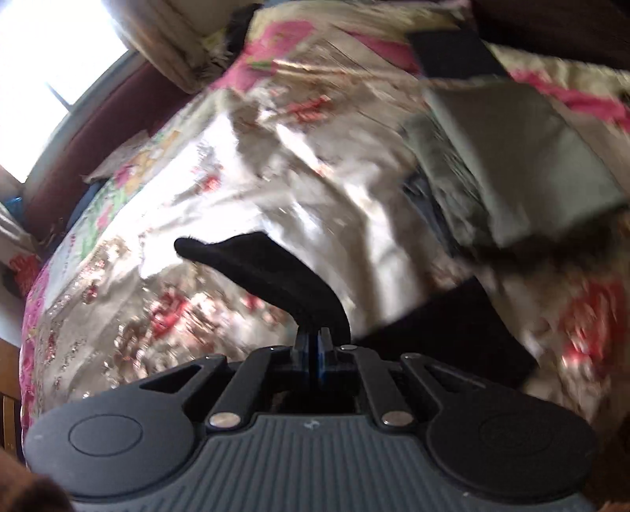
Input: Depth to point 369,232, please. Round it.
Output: 35 cm.
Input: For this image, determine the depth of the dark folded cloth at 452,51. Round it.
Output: 40 cm.
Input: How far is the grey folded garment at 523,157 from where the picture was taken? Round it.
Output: 22 cm.
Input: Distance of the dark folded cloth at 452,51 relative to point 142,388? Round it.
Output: 63 cm.
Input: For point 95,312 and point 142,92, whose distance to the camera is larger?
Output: Point 142,92.
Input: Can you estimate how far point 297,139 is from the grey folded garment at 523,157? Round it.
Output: 40 cm.
